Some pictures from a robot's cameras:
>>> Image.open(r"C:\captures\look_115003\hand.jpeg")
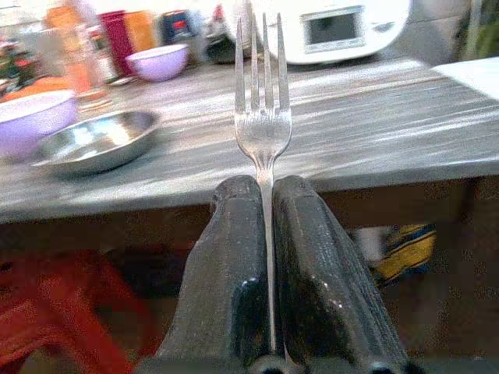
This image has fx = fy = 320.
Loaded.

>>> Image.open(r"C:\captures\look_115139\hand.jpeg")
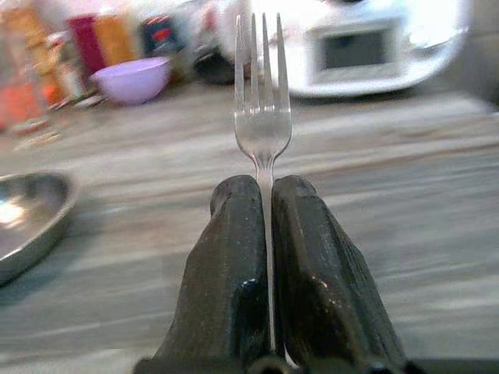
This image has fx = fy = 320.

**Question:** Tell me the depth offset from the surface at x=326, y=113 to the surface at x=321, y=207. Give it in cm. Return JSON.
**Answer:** {"value_cm": -33}

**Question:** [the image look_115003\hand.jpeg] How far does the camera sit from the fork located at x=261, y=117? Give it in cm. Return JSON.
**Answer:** {"value_cm": 12}

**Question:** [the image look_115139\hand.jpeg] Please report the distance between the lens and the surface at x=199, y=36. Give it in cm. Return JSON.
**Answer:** {"value_cm": 65}

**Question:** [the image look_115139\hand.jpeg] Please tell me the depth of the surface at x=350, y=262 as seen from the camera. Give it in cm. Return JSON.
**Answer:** {"value_cm": 6}

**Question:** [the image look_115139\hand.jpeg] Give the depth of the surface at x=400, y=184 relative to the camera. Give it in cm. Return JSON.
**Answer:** {"value_cm": 24}

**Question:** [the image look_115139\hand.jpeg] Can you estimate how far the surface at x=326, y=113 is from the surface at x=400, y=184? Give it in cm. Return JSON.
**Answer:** {"value_cm": 19}

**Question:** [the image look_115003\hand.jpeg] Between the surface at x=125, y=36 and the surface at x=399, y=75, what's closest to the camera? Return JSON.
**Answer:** {"value": "surface at x=399, y=75"}

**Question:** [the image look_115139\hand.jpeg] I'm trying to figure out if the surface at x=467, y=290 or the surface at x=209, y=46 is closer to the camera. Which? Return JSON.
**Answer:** {"value": "surface at x=467, y=290"}

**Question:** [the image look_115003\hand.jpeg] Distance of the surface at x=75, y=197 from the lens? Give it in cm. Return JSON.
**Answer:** {"value_cm": 31}

